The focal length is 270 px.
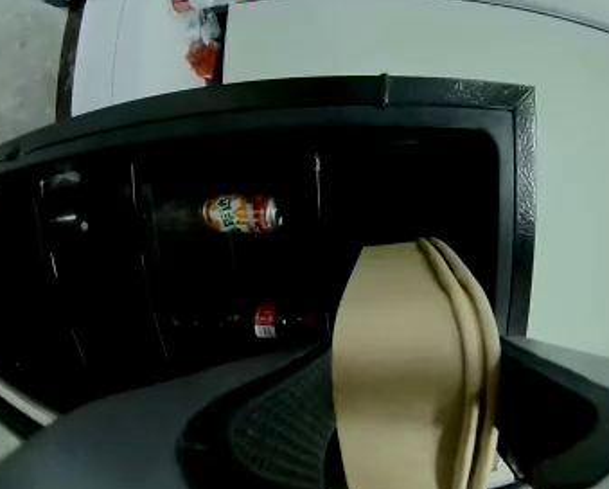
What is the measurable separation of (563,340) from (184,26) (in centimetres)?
177.3

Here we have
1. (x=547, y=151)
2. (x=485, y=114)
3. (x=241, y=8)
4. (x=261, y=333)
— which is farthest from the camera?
(x=241, y=8)

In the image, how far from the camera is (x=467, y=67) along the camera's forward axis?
1.939 feet

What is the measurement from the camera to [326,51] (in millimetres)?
686

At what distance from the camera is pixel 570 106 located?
0.517 metres

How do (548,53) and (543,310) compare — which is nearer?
(548,53)

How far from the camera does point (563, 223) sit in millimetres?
634

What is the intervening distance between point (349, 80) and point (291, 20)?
764 mm

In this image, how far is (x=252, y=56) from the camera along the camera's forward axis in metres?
0.742

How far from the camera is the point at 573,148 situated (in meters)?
0.552

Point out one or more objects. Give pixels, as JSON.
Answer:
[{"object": "open mini fridge", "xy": [187, 274]}, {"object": "tan container", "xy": [408, 362]}]

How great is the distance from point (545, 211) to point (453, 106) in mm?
839

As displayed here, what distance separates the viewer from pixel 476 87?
138 mm

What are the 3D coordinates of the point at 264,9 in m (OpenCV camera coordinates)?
(-0.178, -0.698, 0.692)

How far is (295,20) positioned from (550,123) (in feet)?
2.879

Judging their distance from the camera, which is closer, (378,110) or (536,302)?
(378,110)

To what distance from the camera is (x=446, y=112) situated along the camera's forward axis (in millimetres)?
149

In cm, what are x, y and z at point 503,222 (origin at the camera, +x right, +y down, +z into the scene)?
(13.9, -1.3, 15.6)
